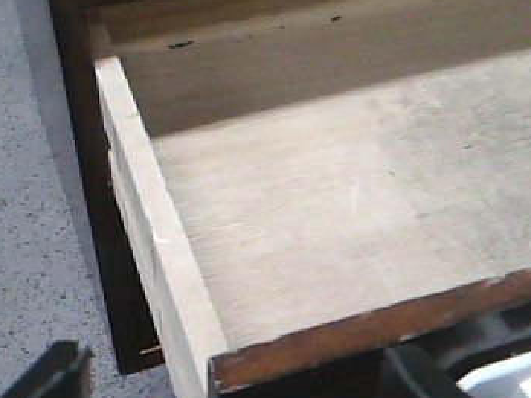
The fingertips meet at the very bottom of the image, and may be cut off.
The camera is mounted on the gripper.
In order to align with the drawer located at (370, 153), should the arm translate left or right?
A) left B) right

B

tcp to the drawer along the approach axis, how far
A) 2.0 cm B) 20.6 cm C) 9.4 cm D) 4.3 cm

B

